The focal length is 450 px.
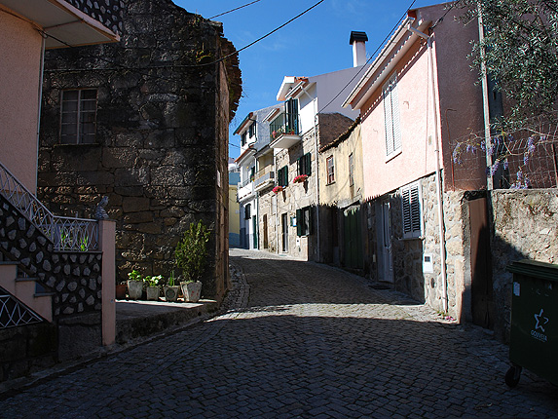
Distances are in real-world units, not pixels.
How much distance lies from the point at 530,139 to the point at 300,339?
170 inches

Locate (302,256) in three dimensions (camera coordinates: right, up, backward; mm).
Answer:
(1050, -2123, -20202)

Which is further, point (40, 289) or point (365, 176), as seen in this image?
point (365, 176)

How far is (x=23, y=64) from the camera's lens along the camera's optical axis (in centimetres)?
600

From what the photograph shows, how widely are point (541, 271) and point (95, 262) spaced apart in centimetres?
475

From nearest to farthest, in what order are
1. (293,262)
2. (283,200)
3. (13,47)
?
(13,47), (293,262), (283,200)

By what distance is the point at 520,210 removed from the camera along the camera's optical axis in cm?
595

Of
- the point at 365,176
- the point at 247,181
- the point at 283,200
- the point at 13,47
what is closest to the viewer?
the point at 13,47

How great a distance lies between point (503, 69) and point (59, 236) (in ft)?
20.4

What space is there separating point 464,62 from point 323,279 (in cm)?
666

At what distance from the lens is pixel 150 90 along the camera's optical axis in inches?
342

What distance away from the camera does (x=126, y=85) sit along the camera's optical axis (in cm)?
870

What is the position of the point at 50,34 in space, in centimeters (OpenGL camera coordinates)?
(-330, 252, -649)

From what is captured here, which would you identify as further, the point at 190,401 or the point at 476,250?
the point at 476,250

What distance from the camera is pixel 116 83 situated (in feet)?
28.5

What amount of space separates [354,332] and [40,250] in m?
4.12

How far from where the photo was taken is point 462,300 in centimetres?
697

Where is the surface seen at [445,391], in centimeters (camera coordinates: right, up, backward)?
(152, -165, -409)

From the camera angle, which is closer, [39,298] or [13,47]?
[39,298]

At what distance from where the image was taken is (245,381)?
170 inches

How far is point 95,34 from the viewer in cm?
660

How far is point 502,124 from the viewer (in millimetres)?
7020

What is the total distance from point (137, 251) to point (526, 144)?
23.0ft
